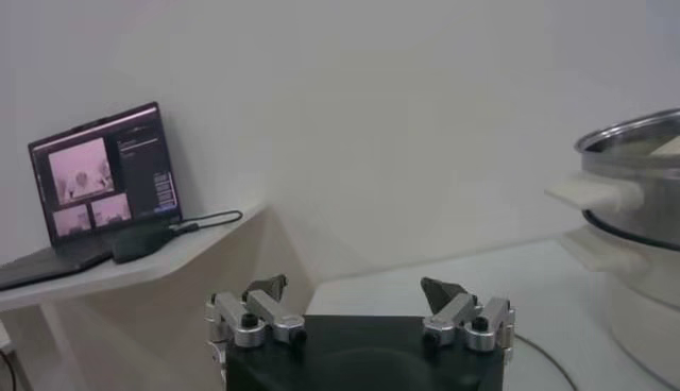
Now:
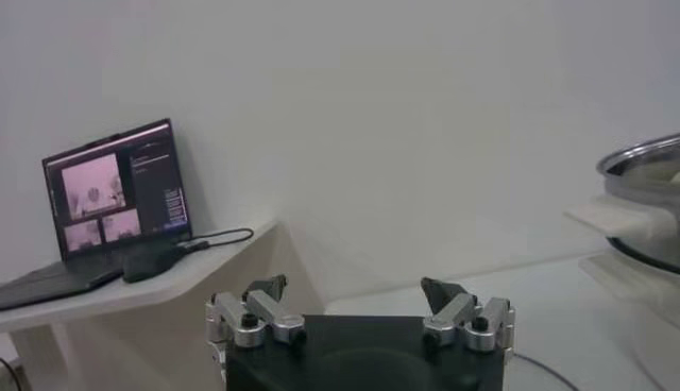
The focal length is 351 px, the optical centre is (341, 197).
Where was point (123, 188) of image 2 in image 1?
[112, 173]
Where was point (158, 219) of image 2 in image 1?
[148, 203]
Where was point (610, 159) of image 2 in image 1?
[588, 139]
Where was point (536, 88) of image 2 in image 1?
[521, 71]
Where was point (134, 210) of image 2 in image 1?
[123, 195]
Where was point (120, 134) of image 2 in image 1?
[108, 118]
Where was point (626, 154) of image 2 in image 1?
[603, 134]
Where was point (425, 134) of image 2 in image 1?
[413, 117]
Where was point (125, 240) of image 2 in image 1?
[115, 224]
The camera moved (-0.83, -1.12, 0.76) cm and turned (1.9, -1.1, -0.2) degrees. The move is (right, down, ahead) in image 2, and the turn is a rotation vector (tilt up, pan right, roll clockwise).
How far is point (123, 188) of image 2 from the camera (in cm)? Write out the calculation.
In image 1: (112, 173)
Lens distortion: small
With the camera's turn undone = (112, 173) rotated by (-1.9, 1.1, 0.2) degrees = (122, 184)
Shift in y = 184 − 188 = -4 px, too small to triangulate
Depth by eye ≈ 76.1 cm
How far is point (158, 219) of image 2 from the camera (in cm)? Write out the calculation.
In image 1: (148, 203)
Lens distortion: small
With the camera's turn undone = (148, 203) rotated by (-1.9, 1.1, 0.2) degrees = (156, 214)
Shift in y = 214 − 219 = -5 px, too small to triangulate
Depth by eye ≈ 74.2 cm
